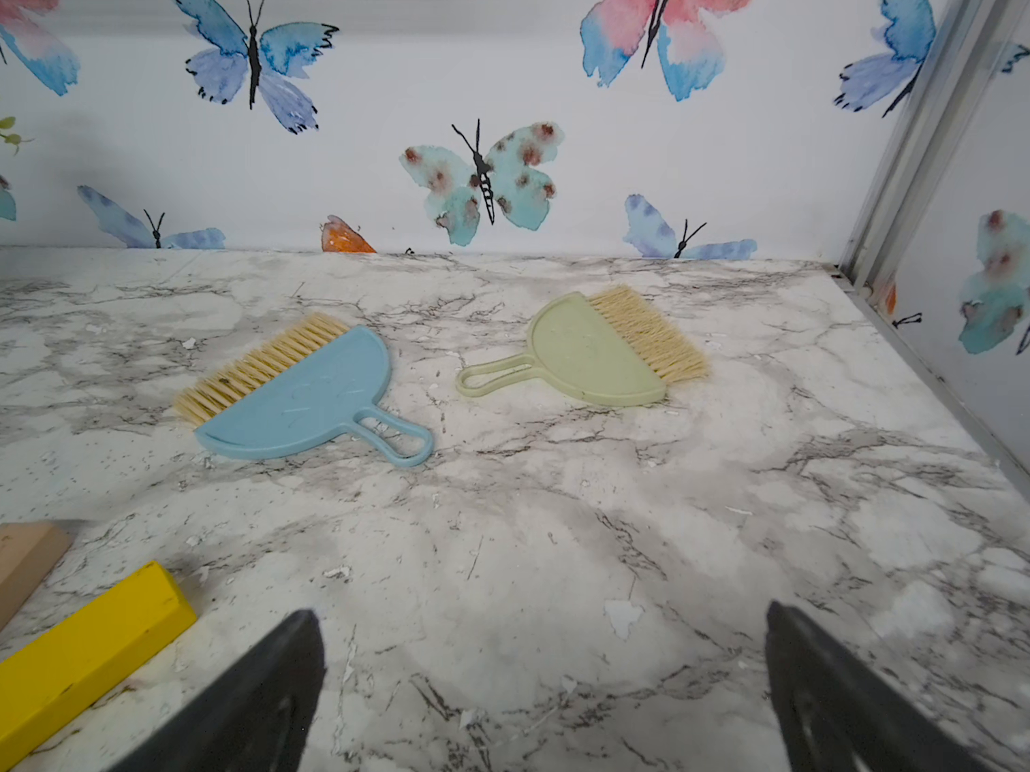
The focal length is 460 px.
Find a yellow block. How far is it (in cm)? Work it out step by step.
Pixel: (36, 679)
Edge pixels: (7, 659), (57, 731)
Apparent span = sqrt((57 - 7)^2 + (731 - 659)^2) = 88 px
Real span: about 3.2 cm
Depth = focal length * real span / apparent span = 460 * 3.2 / 88 = 16.7 cm
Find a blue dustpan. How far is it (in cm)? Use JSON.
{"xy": [305, 396], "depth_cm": 28.5}
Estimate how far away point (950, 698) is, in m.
0.171
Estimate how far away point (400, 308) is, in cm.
36.7
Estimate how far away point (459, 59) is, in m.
0.383
